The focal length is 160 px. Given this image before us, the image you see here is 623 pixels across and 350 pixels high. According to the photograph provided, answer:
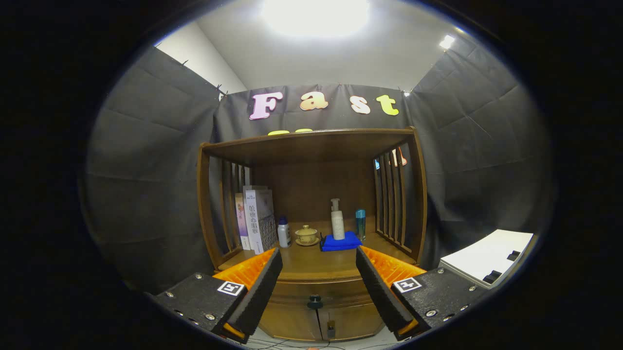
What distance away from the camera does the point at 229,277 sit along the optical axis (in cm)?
7.8

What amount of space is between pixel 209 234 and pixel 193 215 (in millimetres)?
638

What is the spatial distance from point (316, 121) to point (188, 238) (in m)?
1.26

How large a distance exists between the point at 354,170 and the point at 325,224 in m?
0.29

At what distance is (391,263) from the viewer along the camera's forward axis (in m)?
0.10

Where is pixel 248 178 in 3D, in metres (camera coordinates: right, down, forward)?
(-0.287, -0.016, 0.647)

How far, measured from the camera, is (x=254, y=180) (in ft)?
2.18

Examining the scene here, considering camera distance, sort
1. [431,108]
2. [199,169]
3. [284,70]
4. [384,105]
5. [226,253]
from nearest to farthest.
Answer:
[199,169] < [226,253] < [431,108] < [384,105] < [284,70]

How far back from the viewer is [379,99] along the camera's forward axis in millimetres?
1168

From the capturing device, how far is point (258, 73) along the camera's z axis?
1967 mm

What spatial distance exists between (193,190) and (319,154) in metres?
0.84

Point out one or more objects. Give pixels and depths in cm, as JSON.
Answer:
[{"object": "blue cloth", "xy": [340, 243], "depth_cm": 49.7}, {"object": "small white bottle", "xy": [284, 232], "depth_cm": 51.2}, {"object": "saucer", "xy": [311, 243], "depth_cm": 52.2}, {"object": "pump bottle", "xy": [337, 221], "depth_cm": 56.0}, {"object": "countertop", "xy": [316, 262], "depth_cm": 39.8}, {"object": "blue tumbler", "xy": [360, 223], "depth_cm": 54.8}]

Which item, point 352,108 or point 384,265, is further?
point 352,108

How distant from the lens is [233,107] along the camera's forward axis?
3.557 ft

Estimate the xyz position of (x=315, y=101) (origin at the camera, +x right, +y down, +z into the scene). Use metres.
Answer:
(-0.003, -0.751, 1.152)

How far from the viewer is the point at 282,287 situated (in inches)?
11.31

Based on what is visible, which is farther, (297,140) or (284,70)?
(284,70)

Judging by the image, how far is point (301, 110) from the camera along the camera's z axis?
3.699 feet
